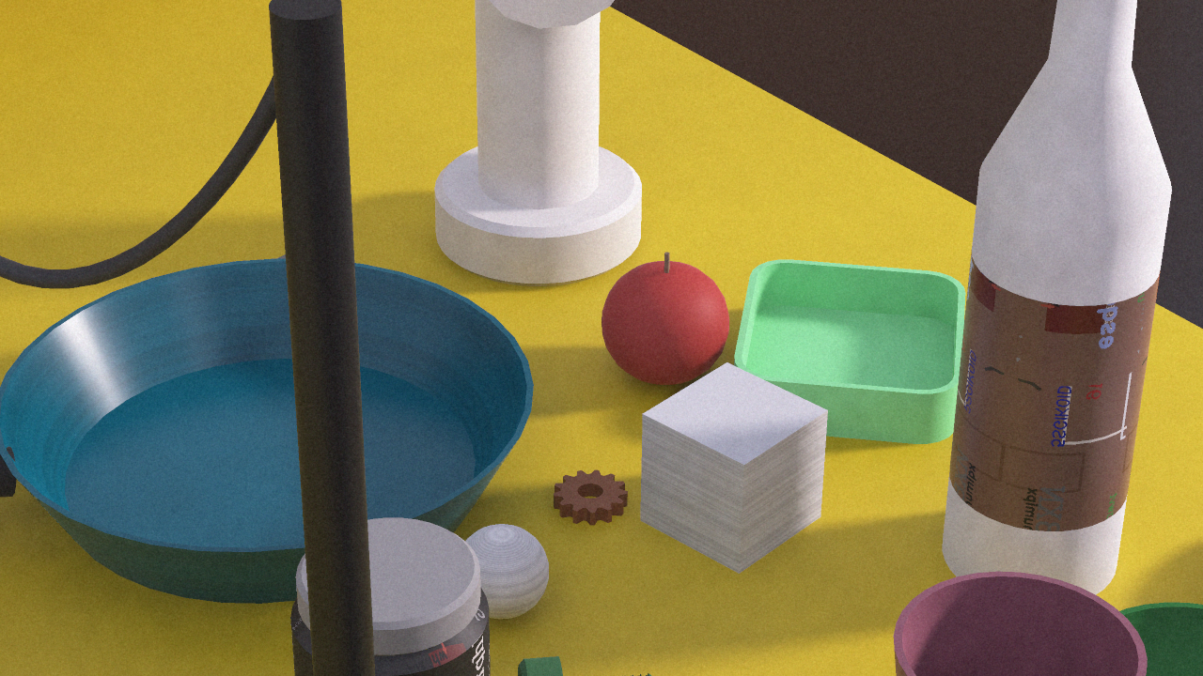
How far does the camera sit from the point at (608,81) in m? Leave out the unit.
1.495
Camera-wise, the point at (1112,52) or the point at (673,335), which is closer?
point at (1112,52)
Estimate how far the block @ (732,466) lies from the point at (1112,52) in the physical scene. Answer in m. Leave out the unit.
0.239
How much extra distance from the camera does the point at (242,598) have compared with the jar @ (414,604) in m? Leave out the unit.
0.185
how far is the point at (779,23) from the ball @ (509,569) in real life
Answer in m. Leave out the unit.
2.600
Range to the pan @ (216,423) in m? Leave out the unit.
1.171
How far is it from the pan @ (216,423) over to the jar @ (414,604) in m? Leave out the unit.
0.323
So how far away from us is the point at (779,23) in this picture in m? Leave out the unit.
3.556
